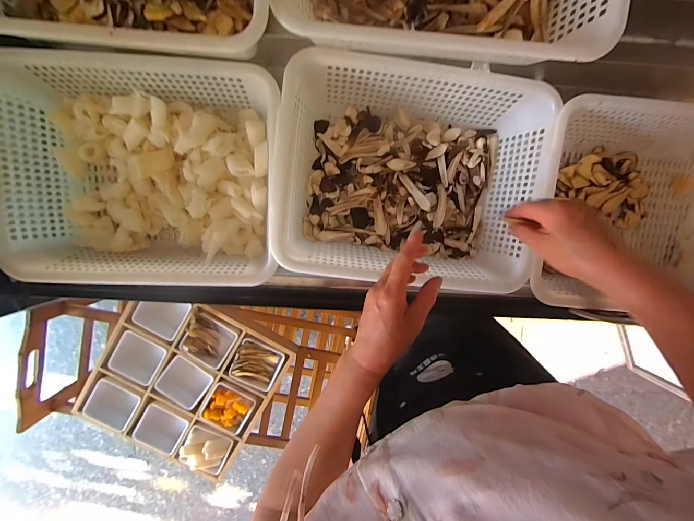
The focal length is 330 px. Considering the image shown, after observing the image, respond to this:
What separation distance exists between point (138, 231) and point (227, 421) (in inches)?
16.08

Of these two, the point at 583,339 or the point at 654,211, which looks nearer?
the point at 654,211

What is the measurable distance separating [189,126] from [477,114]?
0.450 metres

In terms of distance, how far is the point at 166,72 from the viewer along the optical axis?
1.447 feet

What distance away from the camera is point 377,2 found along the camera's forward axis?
0.424 m

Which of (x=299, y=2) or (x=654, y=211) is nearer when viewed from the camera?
(x=299, y=2)

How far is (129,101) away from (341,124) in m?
0.310

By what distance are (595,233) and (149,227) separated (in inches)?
23.75

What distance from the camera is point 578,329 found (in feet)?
4.535

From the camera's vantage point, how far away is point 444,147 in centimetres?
54.6

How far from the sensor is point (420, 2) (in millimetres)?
427

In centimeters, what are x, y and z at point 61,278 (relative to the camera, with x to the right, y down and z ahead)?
(-39.8, 2.5, 45.8)

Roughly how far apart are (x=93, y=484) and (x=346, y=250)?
1.540 m

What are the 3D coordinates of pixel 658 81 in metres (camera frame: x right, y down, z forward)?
(0.510, -0.292, 0.537)

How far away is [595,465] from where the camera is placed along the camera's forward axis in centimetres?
21.5

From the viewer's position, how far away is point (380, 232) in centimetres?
55.9

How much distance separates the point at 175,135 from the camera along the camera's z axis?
507mm

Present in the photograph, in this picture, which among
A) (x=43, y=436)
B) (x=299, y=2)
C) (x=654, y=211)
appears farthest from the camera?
(x=43, y=436)

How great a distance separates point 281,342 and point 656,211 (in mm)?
738

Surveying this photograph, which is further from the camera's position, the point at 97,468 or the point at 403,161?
the point at 97,468

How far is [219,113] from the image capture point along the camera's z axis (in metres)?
0.529

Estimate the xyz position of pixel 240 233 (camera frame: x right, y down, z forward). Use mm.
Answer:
(-175, -45, 542)

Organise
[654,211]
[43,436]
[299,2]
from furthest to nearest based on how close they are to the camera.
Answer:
[43,436], [654,211], [299,2]
